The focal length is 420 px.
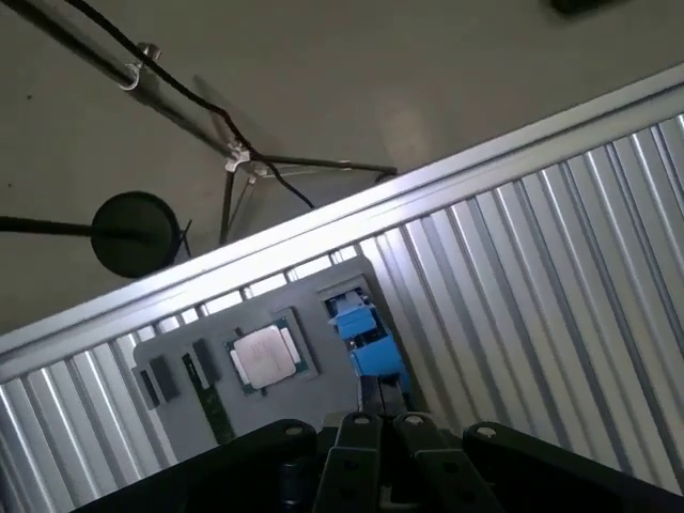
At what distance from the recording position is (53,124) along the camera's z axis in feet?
3.812

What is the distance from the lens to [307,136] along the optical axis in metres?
1.168

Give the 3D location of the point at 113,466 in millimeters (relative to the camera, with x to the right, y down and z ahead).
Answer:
(-194, 174, 348)

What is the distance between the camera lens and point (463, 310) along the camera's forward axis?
34.4 centimetres

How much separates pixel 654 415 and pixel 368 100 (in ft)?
3.341

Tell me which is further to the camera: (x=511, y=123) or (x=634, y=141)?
(x=511, y=123)

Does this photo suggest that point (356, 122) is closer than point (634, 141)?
No

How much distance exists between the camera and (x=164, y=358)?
335 millimetres

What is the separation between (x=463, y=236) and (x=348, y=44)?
1.004 metres

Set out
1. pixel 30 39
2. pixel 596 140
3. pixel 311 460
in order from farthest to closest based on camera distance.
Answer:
pixel 30 39
pixel 596 140
pixel 311 460

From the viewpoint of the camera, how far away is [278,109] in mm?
1164

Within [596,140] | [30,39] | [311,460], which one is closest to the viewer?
[311,460]

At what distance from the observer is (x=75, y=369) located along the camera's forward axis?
34.7 centimetres

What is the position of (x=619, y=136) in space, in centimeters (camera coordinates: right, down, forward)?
(22.5, -10.0, 33.9)

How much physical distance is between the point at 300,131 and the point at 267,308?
3.026 feet

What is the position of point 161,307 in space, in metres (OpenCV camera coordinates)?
(-0.151, 0.040, 0.344)

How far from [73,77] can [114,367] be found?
1151mm

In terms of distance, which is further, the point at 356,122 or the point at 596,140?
the point at 356,122

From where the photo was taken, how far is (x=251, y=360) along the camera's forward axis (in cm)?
32.3

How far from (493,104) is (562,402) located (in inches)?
40.00

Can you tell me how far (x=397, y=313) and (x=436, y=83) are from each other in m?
1.003

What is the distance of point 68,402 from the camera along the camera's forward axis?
0.347 metres

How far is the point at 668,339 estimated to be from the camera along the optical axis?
13.45 inches
